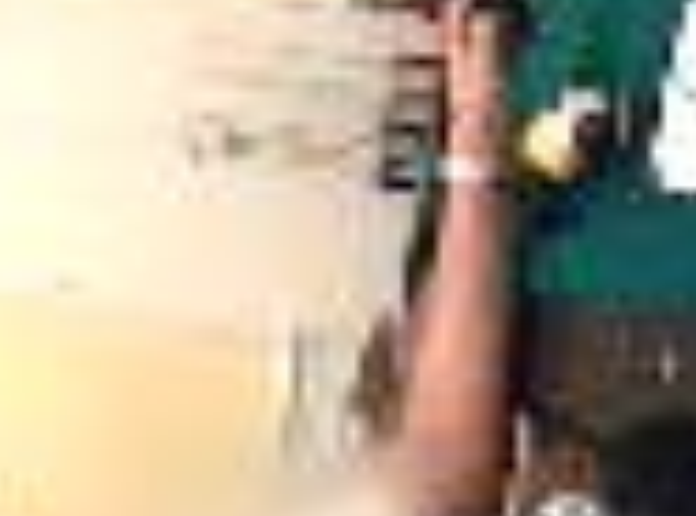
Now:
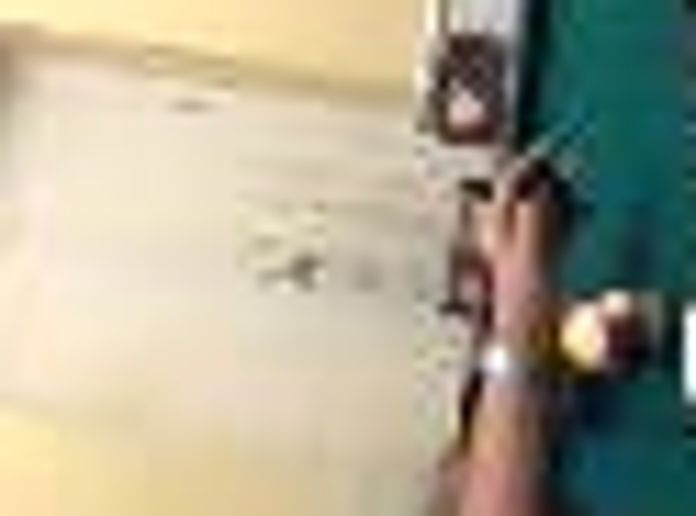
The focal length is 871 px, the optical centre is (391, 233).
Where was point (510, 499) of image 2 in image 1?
[480, 288]
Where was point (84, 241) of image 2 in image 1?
[11, 118]
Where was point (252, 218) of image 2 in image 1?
[180, 89]
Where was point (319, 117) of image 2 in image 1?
out of view
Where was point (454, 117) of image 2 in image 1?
out of view
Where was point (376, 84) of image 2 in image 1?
out of view
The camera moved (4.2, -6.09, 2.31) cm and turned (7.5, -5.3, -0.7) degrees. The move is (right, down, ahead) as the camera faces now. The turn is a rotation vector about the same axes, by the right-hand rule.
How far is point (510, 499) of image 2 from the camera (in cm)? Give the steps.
Match in image 1: (480, 288)
Lens distortion: too large to triangulate
Depth by eye ≈ 65.3 cm
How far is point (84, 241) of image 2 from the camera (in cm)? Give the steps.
Match in image 1: (11, 118)
Lens distortion: too large to triangulate
Depth by eye ≈ 334.9 cm
